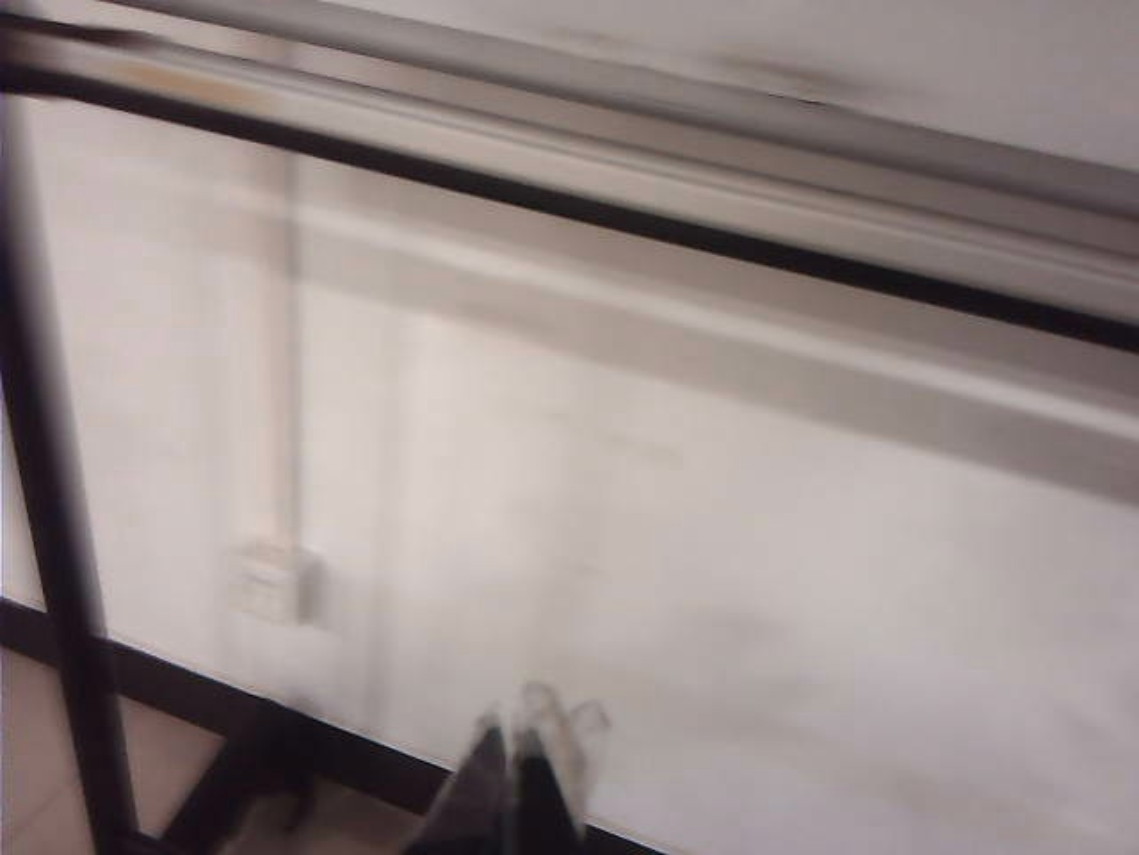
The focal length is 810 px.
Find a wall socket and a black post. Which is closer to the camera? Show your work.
Wall socket: pixel (274, 578), depth ~ 98.8 cm
Black post: pixel (57, 517), depth ~ 51.8 cm
Comparison: 51.8 < 98.8
Answer: black post
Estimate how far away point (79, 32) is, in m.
0.347
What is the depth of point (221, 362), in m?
0.880
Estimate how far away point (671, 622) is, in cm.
88.2
